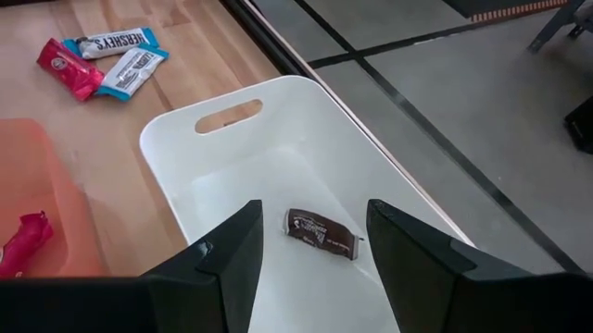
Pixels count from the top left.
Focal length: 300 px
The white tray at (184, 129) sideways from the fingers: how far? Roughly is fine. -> Estimate: 0.09m left.
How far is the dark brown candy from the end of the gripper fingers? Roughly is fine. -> That's about 0.13m.
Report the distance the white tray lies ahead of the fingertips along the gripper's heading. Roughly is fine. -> Approx. 0.11m.
